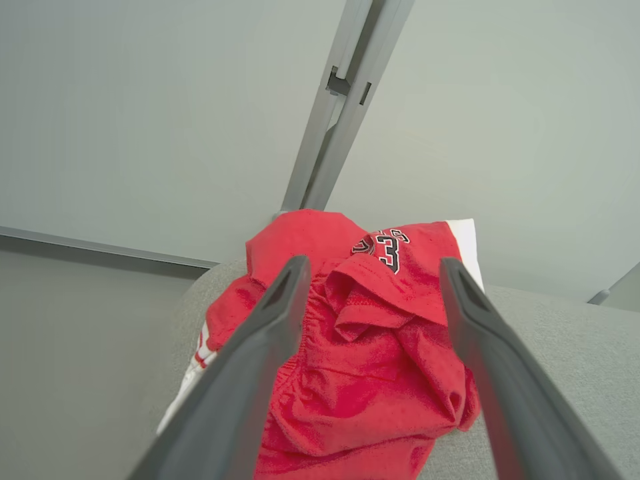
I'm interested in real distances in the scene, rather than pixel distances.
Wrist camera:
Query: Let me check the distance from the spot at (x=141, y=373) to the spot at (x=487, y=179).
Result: 29.8 inches
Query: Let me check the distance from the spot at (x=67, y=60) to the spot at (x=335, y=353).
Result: 22.6 inches
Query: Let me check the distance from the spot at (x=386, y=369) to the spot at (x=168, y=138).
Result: 21.1 inches
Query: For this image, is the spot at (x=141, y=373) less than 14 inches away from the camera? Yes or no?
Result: no
